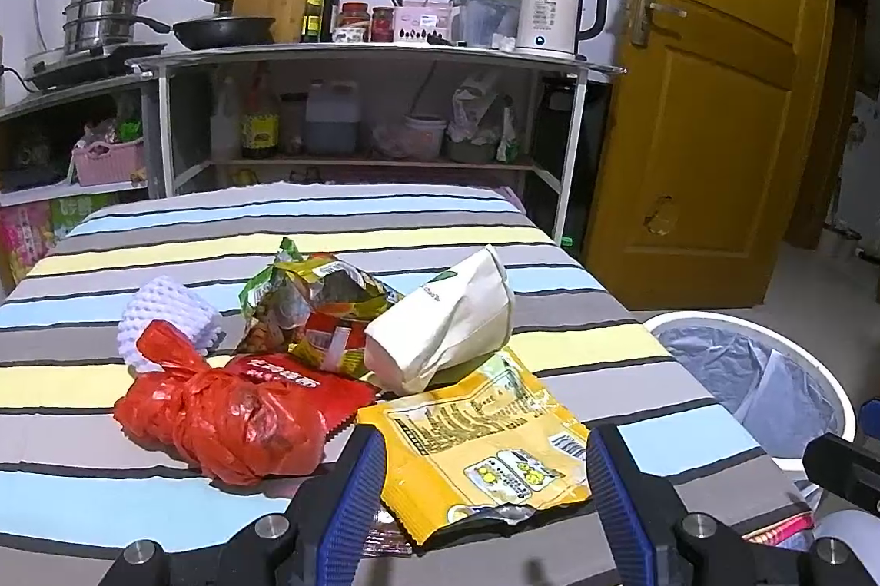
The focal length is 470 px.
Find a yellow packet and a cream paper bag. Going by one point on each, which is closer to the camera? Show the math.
Yellow packet: at (480, 449), depth ≈ 21.7 cm
Cream paper bag: at (442, 319), depth ≈ 24.5 cm
Comparison: 21.7 < 24.5
Answer: yellow packet
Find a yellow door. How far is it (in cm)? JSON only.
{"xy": [718, 42], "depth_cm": 106.8}
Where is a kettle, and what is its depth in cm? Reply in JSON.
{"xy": [557, 8], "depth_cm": 89.7}
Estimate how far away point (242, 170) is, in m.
1.254
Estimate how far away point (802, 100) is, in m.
1.217
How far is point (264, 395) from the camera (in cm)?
18.9
